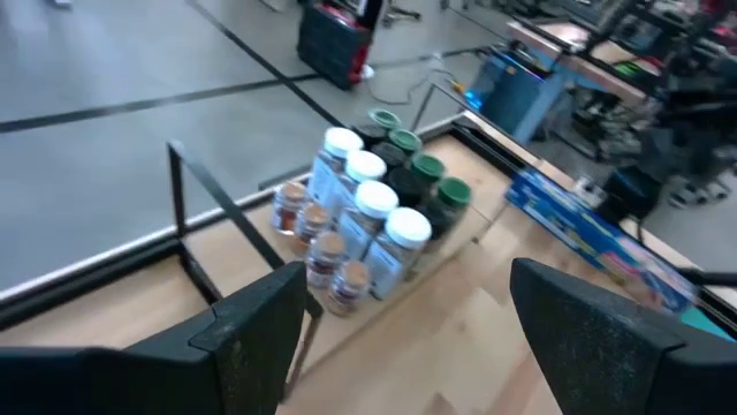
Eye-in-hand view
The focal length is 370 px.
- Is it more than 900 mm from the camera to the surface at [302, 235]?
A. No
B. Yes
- A
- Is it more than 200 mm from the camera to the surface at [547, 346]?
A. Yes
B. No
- B
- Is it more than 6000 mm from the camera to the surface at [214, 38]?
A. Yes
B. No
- B
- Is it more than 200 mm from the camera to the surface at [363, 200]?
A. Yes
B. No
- A
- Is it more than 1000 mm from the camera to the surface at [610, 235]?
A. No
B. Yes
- A
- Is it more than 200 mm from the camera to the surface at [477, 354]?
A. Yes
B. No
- A
